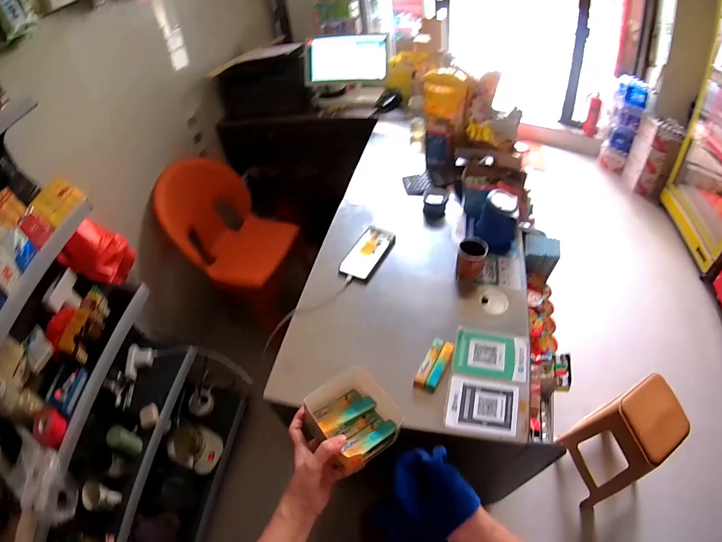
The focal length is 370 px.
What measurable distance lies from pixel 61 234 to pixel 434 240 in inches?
32.10

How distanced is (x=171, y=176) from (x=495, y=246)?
1081mm

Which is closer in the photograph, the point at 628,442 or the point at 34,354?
the point at 34,354

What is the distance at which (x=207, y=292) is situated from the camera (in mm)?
1479

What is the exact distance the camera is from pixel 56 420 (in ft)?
1.717

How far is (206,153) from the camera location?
58.89 inches

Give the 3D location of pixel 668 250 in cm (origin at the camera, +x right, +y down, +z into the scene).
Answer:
(195.8, -22.4, 171.8)

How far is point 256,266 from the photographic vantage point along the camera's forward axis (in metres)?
1.293

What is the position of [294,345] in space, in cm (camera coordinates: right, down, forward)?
(-12.8, 14.1, 68.7)

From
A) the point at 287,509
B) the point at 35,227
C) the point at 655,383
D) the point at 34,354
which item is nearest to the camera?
the point at 287,509

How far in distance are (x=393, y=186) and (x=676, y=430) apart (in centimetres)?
117.5

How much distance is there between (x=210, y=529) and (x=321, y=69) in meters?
1.806

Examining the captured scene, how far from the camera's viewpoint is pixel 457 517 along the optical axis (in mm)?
359

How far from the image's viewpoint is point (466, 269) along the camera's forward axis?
0.754 m

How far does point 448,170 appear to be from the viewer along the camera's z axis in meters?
0.992

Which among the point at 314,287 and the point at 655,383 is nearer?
the point at 314,287

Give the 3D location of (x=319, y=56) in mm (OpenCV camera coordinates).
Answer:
(-165, -912, 1339)

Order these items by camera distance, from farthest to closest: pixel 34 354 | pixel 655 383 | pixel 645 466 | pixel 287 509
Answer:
pixel 655 383 > pixel 645 466 > pixel 34 354 > pixel 287 509

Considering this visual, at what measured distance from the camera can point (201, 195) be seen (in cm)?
132.2

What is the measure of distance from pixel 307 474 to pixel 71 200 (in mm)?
666

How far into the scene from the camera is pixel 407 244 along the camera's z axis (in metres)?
0.852

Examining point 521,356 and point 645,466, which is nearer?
point 521,356

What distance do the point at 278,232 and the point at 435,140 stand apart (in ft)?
2.342
